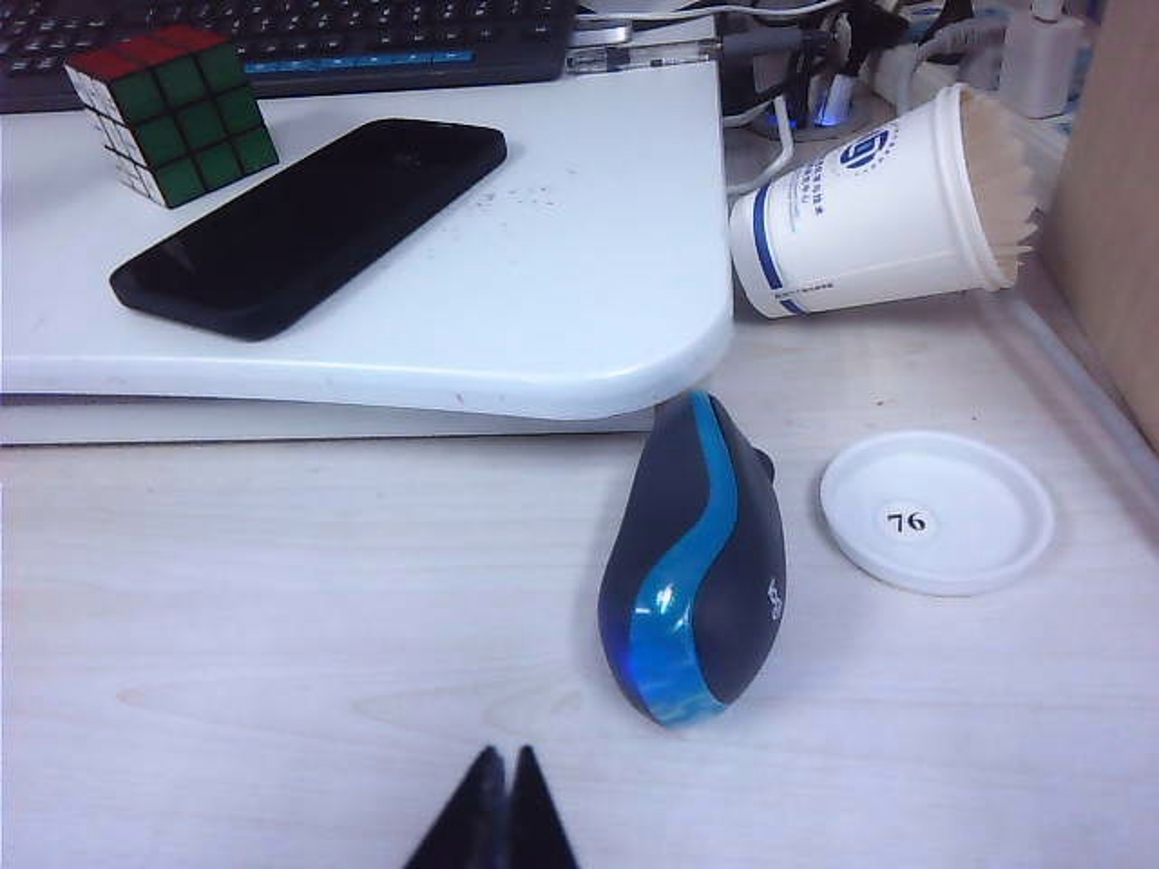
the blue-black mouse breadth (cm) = 4.5
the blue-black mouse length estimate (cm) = 7.9
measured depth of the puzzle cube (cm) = 35.9
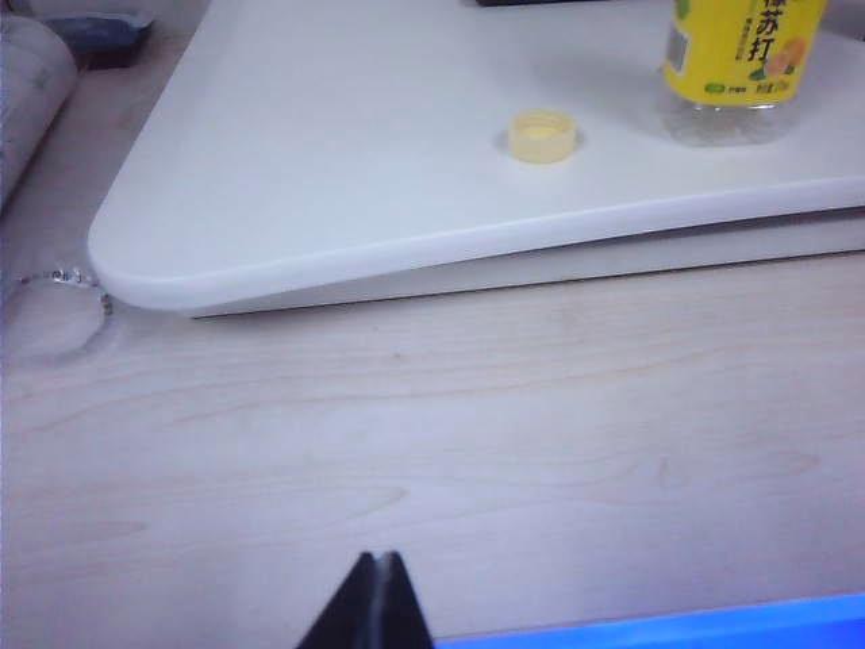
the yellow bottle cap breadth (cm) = 3.5
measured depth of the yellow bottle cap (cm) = 30.0
